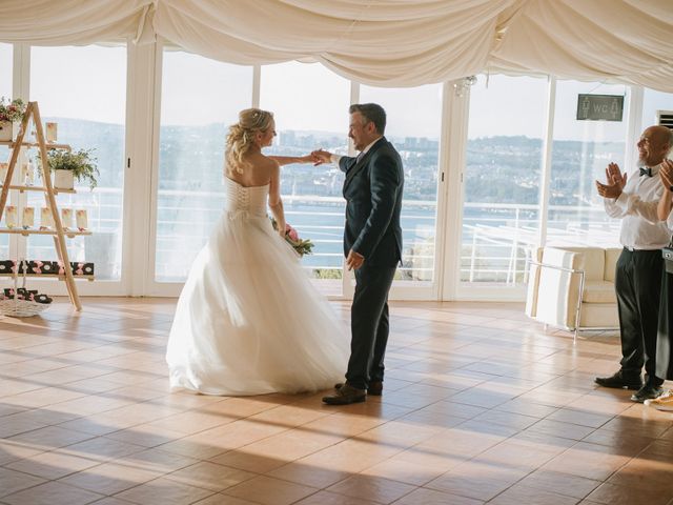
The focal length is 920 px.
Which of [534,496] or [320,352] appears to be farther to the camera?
[320,352]

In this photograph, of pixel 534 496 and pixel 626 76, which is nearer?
pixel 534 496

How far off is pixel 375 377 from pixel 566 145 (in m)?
5.66

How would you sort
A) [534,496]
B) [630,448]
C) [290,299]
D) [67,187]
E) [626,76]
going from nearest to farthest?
[534,496], [630,448], [290,299], [67,187], [626,76]

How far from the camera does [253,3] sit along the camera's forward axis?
770 cm

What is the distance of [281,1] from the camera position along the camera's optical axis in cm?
777

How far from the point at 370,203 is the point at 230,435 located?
5.34 feet

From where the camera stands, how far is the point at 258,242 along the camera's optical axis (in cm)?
580

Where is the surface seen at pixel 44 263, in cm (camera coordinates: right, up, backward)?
(-263, -10, -830)

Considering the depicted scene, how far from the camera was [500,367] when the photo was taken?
6.79m

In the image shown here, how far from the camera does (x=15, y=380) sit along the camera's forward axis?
568 cm

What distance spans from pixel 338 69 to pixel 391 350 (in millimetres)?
2921

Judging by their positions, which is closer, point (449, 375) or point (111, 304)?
point (449, 375)

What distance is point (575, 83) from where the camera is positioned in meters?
10.5

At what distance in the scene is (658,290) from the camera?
5.89m

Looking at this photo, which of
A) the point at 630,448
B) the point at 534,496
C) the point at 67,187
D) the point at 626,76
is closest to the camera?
the point at 534,496

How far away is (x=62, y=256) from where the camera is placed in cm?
828

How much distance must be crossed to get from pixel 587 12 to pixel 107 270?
527 centimetres

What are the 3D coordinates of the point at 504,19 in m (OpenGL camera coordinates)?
(1.57, 2.18, -8.65)

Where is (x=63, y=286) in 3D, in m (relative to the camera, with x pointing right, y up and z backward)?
(-2.71, -0.34, -9.15)

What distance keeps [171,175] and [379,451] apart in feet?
18.3

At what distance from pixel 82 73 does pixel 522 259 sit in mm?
5207

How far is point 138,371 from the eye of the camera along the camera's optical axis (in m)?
6.07
